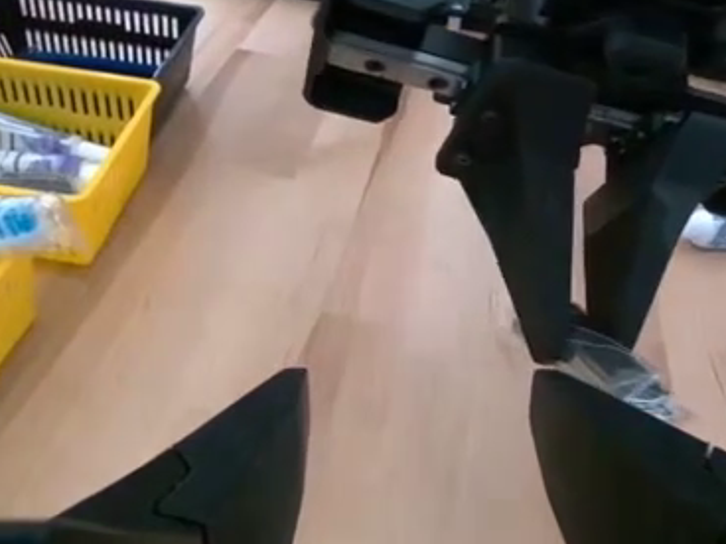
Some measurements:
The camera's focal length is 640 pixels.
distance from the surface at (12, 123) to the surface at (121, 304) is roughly 142mm
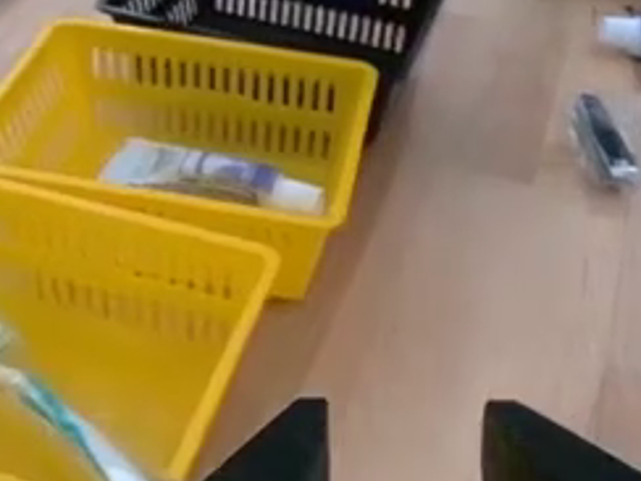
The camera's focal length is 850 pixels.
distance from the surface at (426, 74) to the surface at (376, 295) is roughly 178mm
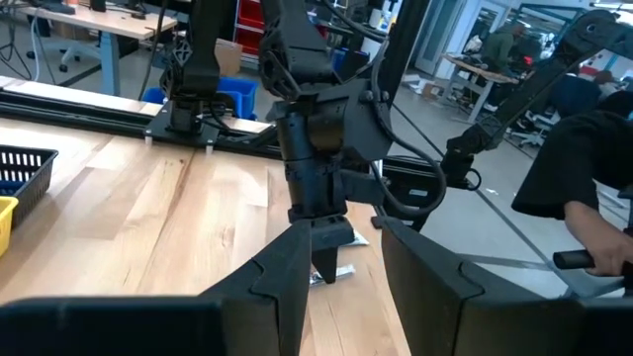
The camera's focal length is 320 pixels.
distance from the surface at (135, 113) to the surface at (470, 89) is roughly 5033mm
